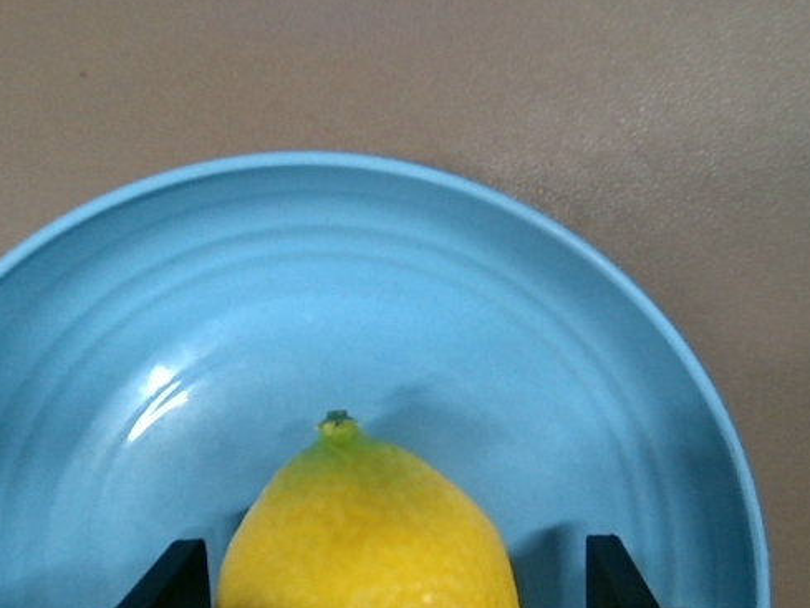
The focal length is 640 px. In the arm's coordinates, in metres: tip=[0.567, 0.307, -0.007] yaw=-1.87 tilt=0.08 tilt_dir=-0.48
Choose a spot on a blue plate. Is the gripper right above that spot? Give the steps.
Blue plate: pixel (605, 408)
Where the gripper would land: (399, 545)
Gap right in the image ≈ 0.048 m
Gap up in the image ≈ 0.039 m
Image right, in the arm's axes = (cos(yaw), sin(yaw)) = (cos(-1.87), sin(-1.87)) = (-0.295, -0.956)
Image up, in the arm's axes = (-sin(yaw), cos(yaw)) = (0.956, -0.295)
Move = gap right × image right + gap up × image up = 0.048 × (-0.295, -0.956) + 0.039 × (0.956, -0.295) = (0.023, -0.057) m
Goal = tip + move = (0.567, 0.307) + (0.023, -0.057) = (0.590, 0.250) m
Distance to move = √(0.023² + (-0.057)²) = 0.061 m
Lined up (within 0.02 m)? 0.061 ≥ 0.02, so no
